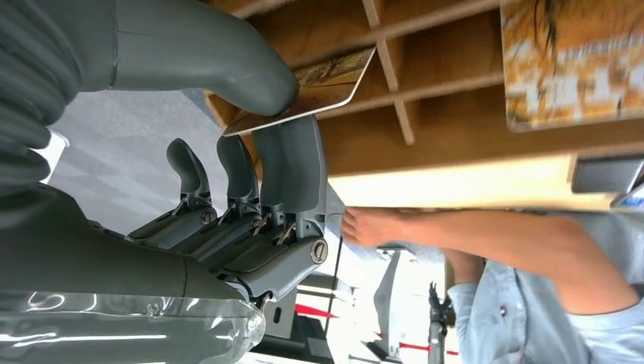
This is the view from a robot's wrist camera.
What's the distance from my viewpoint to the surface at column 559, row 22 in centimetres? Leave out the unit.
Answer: 10.8
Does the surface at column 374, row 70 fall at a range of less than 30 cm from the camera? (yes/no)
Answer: Yes.
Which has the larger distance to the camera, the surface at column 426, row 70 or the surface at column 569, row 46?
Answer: surface at column 426, row 70
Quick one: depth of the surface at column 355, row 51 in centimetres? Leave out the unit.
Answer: 12.8
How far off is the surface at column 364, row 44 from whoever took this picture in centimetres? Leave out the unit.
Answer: 12.6
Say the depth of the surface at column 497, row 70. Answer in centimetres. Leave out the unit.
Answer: 11.7
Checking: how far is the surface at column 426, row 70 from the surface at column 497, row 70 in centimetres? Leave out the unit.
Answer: 2.6
